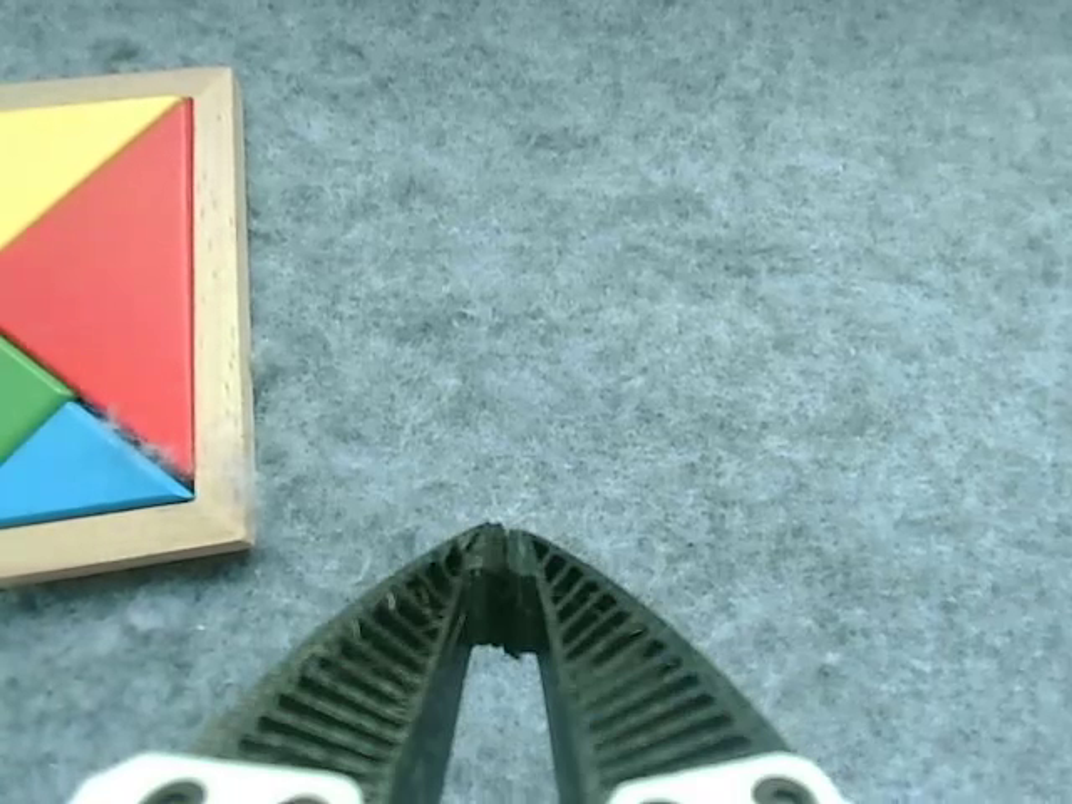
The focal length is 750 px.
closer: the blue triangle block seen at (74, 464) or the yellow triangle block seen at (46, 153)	The blue triangle block
